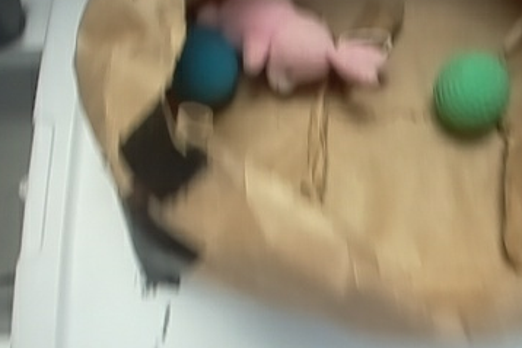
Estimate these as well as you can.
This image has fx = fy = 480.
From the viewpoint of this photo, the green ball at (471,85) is 24.5 centimeters away.
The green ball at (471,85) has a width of 3.9 centimeters.
